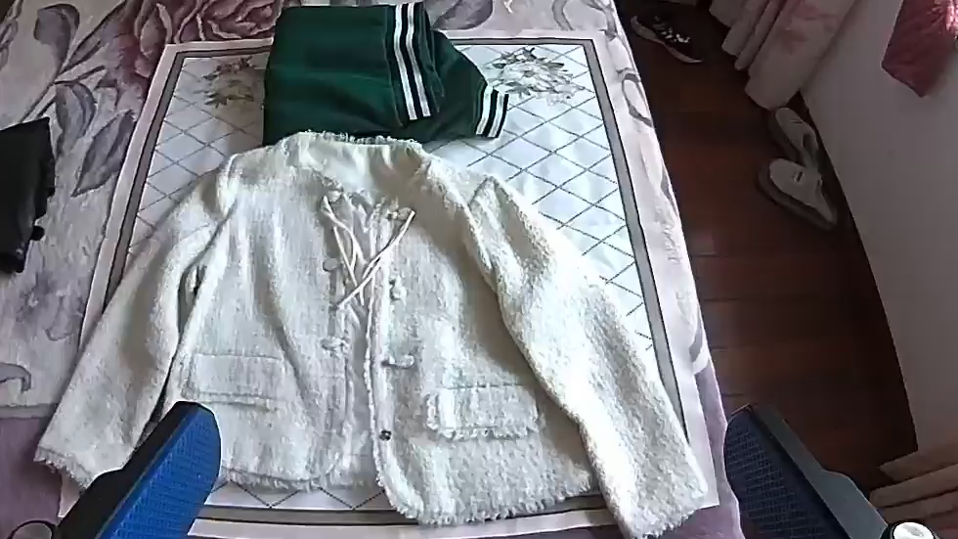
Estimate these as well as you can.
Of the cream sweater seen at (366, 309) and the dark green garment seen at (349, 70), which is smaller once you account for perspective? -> the dark green garment
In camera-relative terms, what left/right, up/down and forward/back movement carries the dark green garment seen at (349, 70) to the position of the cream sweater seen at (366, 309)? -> right 5.7 cm, down 36.8 cm and back 14.0 cm
